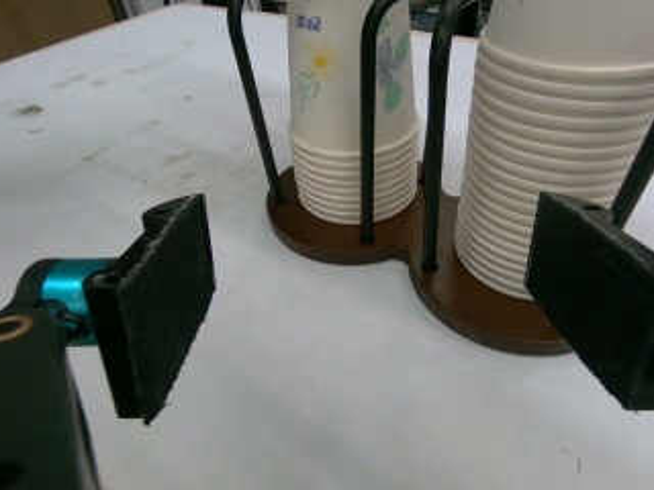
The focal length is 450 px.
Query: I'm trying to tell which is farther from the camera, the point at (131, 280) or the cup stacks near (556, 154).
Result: cup stacks near (556, 154)
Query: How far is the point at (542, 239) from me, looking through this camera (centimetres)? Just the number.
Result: 10.4
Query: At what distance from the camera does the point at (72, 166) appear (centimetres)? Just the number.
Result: 34.9
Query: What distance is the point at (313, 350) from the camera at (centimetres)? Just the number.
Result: 20.3
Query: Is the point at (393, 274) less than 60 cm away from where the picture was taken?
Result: Yep.
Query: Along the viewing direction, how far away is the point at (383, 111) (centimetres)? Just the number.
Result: 21.2
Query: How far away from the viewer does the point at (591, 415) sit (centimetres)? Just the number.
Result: 17.0
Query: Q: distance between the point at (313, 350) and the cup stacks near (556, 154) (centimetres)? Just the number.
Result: 12.8
